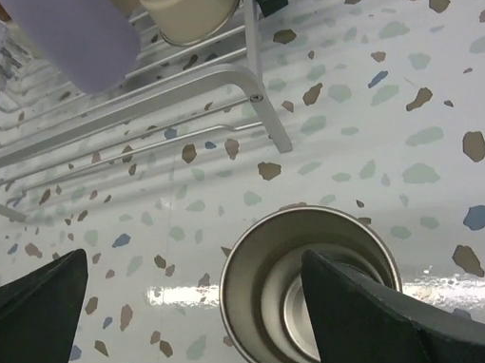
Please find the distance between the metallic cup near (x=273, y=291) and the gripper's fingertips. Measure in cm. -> 9.0 cm
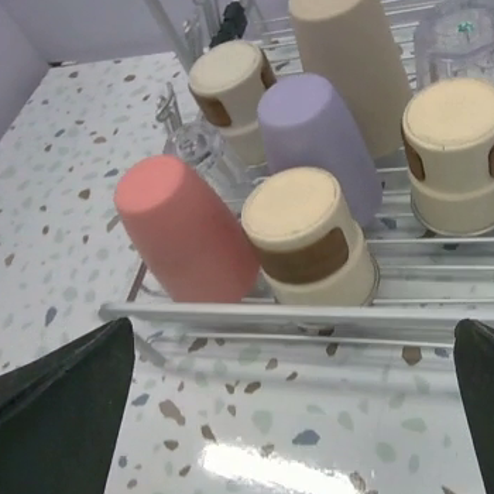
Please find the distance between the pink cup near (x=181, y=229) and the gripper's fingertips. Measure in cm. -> 22.5 cm
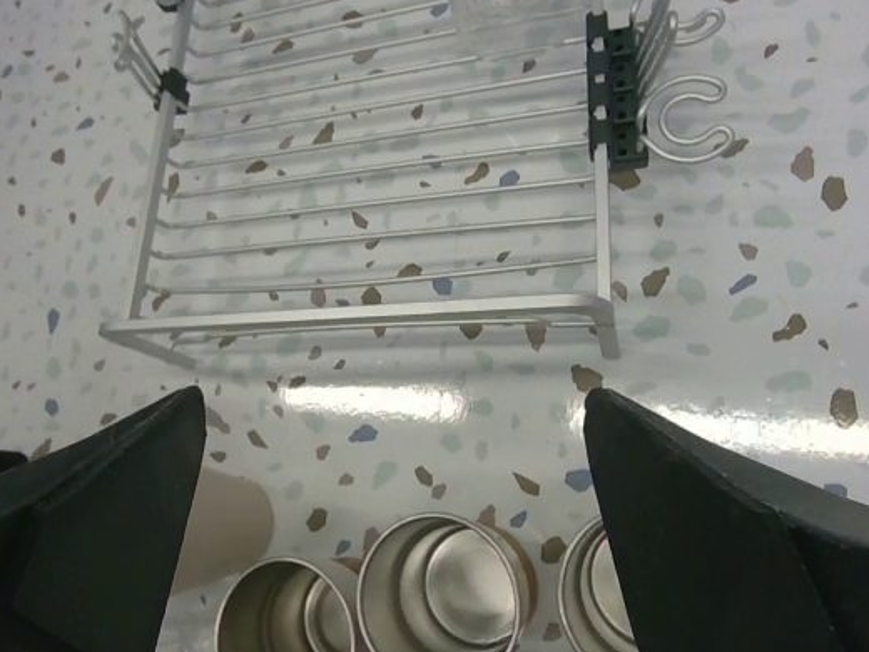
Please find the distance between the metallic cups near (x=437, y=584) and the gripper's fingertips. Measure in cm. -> 26.3 cm
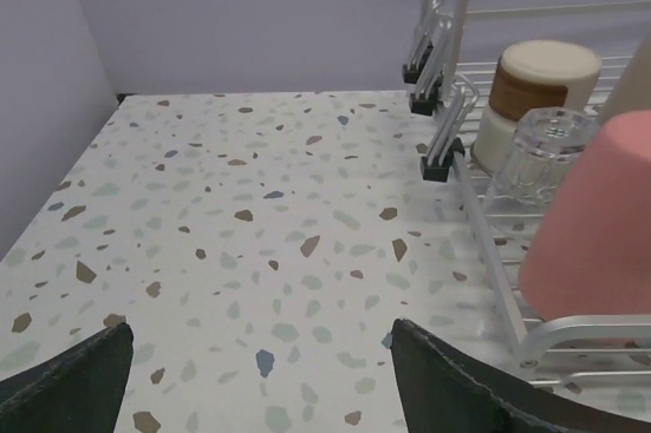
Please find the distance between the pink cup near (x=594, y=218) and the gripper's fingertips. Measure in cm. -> 17.6 cm
